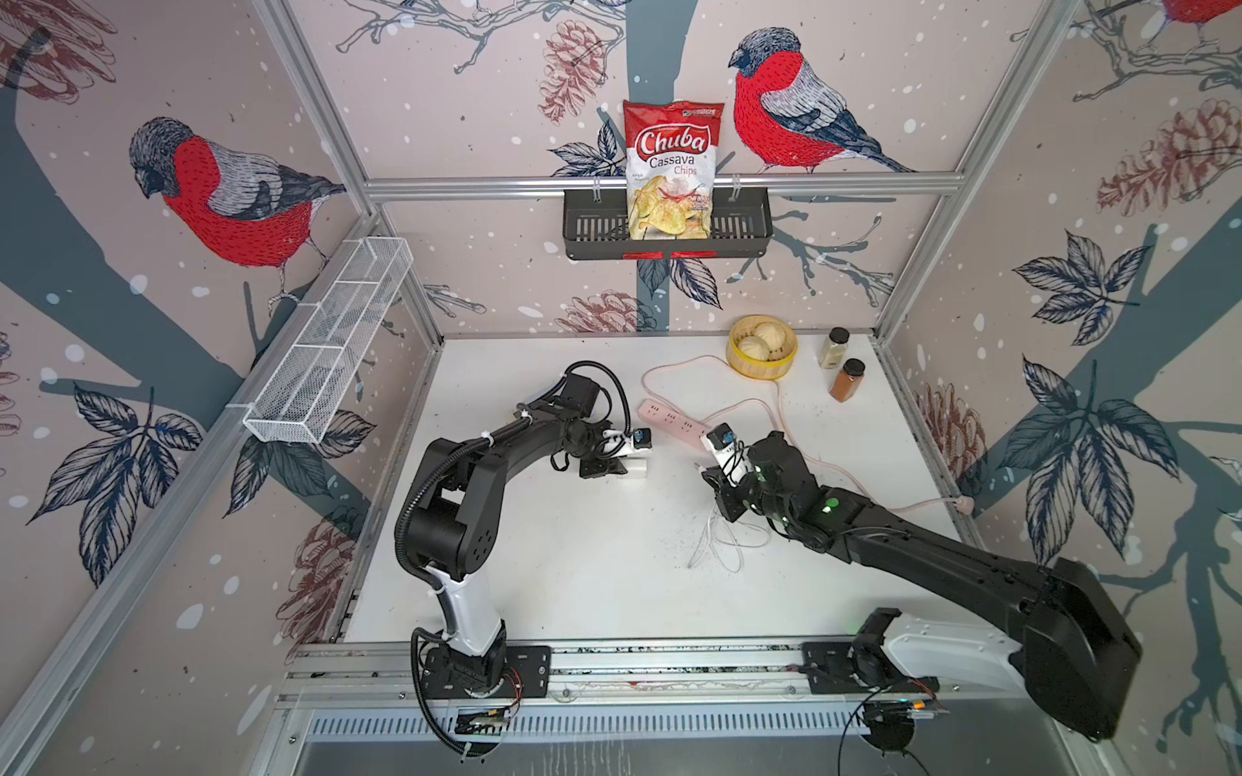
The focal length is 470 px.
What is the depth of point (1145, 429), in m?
0.64
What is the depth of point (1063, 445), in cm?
76.0
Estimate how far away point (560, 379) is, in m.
0.81
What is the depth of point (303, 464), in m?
0.80
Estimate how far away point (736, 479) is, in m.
0.72
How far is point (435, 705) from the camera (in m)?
0.72
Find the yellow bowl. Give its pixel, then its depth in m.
(763, 348), 1.116 m
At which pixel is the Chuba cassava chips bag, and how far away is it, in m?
(671, 145), 0.863 m
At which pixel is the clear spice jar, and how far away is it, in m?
(831, 357), 1.120 m
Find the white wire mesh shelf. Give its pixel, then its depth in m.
(314, 374), 0.745 m
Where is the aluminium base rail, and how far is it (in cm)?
(650, 692), 73.4 cm
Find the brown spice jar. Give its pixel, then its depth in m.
(845, 386), 1.064 m
